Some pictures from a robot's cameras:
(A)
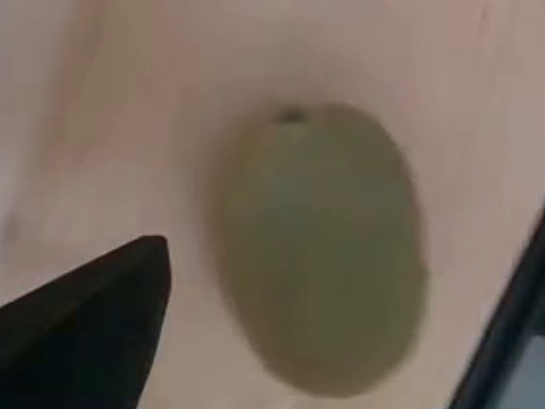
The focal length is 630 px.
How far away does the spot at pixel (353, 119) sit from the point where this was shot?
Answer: roughly 16.5 cm
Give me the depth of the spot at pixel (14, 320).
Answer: roughly 7.7 cm
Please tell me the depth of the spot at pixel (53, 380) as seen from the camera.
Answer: roughly 7.5 cm
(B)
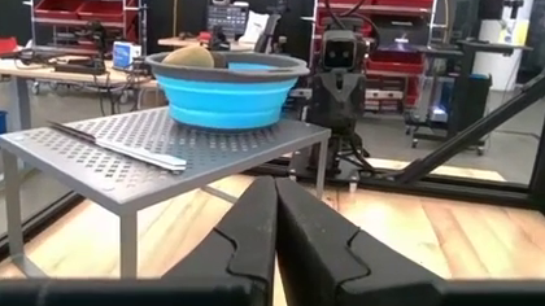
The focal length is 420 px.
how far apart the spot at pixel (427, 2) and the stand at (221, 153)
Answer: roughly 416.5 cm
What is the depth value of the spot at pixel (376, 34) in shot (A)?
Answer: roughly 16.3 cm
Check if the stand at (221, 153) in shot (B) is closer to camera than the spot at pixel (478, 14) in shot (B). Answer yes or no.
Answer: yes
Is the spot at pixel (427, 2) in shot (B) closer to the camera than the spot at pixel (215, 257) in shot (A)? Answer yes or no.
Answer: no
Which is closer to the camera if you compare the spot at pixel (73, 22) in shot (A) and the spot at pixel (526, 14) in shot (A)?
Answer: the spot at pixel (73, 22) in shot (A)
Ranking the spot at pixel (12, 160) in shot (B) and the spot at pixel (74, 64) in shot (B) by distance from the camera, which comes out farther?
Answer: the spot at pixel (74, 64) in shot (B)
